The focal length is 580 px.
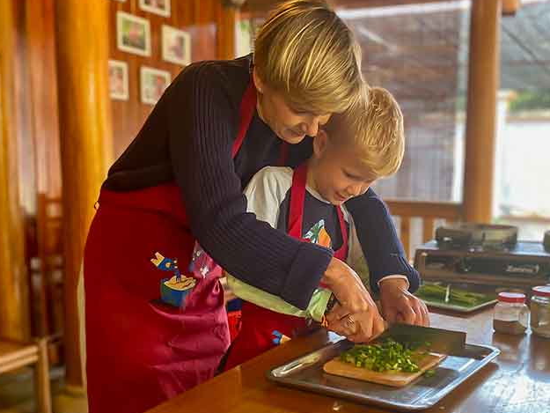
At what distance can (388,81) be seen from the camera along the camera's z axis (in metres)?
3.52

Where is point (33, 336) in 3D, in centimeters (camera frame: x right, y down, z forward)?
(-122, 66, 302)

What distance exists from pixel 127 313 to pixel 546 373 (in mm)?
767

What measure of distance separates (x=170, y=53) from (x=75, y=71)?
1075 mm

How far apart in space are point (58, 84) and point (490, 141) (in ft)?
7.32

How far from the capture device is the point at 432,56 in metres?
3.34

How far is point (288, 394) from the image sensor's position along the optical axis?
838mm

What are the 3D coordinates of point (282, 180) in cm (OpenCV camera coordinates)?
(2, -5, 119)

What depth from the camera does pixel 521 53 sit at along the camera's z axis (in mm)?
5161

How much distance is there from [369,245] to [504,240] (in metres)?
0.56

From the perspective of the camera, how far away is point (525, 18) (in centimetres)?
401

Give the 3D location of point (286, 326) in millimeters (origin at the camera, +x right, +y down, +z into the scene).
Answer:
(24, 244, 1184)

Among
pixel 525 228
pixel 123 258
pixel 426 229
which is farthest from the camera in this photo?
pixel 525 228

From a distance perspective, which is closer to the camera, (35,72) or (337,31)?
(337,31)

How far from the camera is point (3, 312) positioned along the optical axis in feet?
9.06

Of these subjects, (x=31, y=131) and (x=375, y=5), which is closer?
(x=31, y=131)

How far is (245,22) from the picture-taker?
3955mm

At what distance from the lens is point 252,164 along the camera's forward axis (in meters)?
1.18

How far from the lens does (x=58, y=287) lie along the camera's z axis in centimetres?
306

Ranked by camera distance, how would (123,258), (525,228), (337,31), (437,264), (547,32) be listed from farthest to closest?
(525,228)
(547,32)
(437,264)
(123,258)
(337,31)

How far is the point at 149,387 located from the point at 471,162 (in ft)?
8.45

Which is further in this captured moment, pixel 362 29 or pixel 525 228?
pixel 525 228

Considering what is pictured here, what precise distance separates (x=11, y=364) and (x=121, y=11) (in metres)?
1.94
